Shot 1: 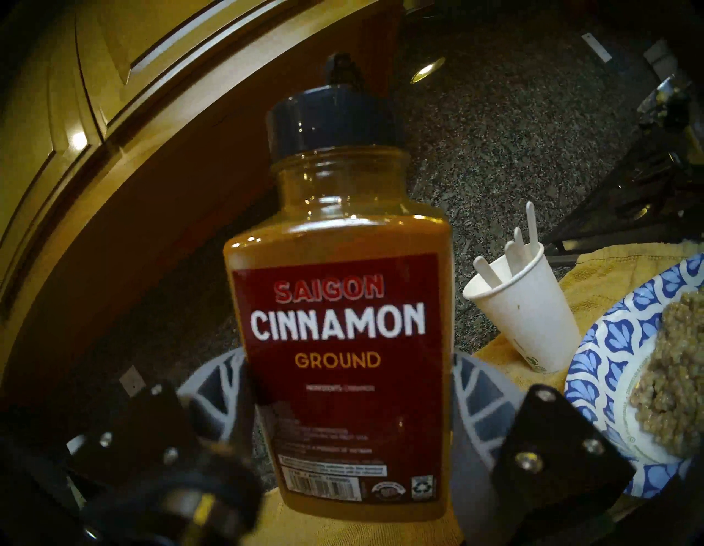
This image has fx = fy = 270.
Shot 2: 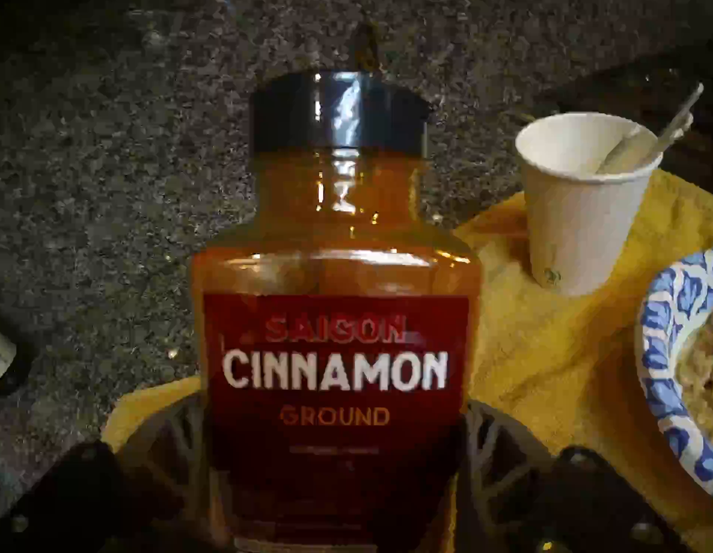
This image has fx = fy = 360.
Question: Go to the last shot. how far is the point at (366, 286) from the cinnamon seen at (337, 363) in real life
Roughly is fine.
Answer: 2 cm

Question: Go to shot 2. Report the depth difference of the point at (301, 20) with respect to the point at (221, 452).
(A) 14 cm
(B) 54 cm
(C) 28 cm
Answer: (C) 28 cm

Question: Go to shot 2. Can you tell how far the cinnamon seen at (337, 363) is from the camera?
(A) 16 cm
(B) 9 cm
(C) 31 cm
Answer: (B) 9 cm

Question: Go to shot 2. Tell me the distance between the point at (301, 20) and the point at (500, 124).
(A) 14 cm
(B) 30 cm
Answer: (B) 30 cm

